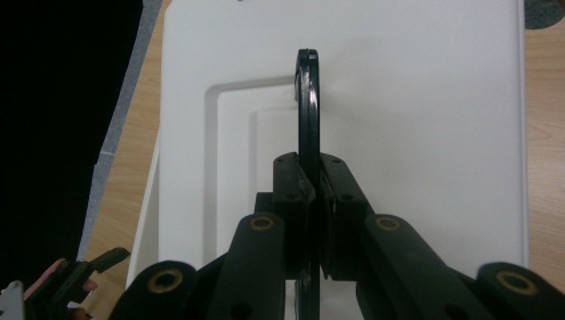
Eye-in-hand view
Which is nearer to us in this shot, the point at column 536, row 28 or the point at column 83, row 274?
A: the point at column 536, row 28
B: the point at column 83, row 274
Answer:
A
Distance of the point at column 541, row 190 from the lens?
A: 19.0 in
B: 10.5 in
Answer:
B
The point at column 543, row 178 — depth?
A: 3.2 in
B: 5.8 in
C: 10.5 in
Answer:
C
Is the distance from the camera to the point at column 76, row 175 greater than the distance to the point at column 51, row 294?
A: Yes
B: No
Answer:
A
